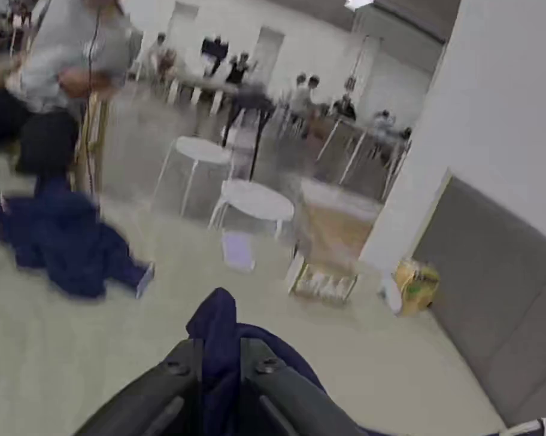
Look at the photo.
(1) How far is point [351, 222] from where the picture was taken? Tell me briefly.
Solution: About 115.8 in.
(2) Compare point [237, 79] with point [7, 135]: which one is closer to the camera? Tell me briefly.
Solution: Pretty sure it's point [7, 135].
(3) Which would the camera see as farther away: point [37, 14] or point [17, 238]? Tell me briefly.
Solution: That's point [37, 14].
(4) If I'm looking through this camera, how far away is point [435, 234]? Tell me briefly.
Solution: Roughly 40.3 in.
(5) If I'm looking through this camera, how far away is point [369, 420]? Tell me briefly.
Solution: Roughly 20.7 in.
